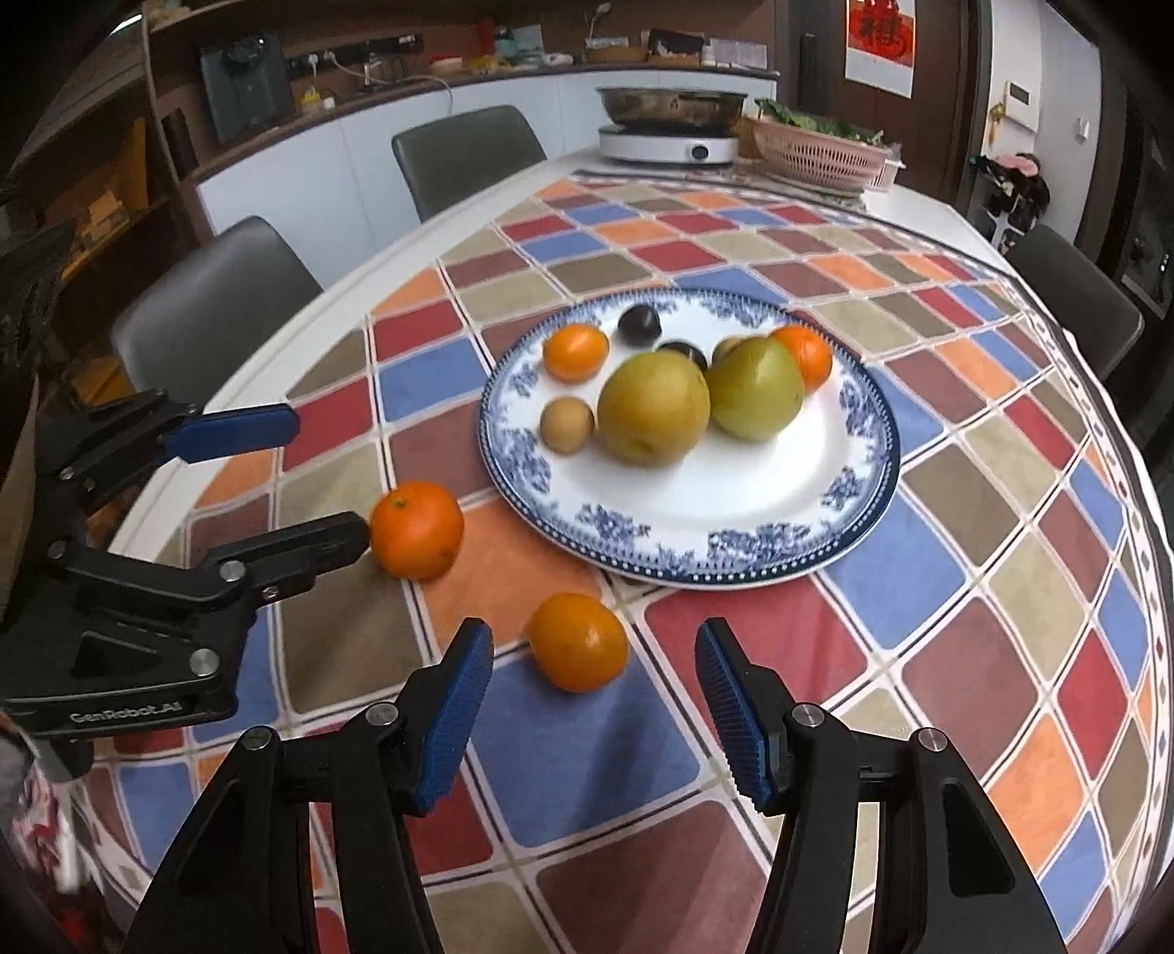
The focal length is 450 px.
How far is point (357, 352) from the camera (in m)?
0.295
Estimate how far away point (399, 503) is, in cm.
16.4
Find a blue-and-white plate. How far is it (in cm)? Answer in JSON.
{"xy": [739, 514], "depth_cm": 18.3}
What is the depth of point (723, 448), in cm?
20.7
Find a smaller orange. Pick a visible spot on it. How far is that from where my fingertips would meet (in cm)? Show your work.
Where the fingertips would meet: pixel (597, 630), depth ≈ 12.9 cm
Smaller orange: pixel (577, 349), depth ≈ 22.5 cm
Ahead = object depth - fingertip depth = 22.5 - 12.9 = 9.6 cm
Right of the fingertips ≈ -1.0 cm
Down from the fingertips ≈ -11.7 cm
Straight-line distance = sqrt(ahead^2 + right^2 + down^2) = sqrt(9.6^2 + (-1.0)^2 + (-11.7)^2) = 15.2 cm
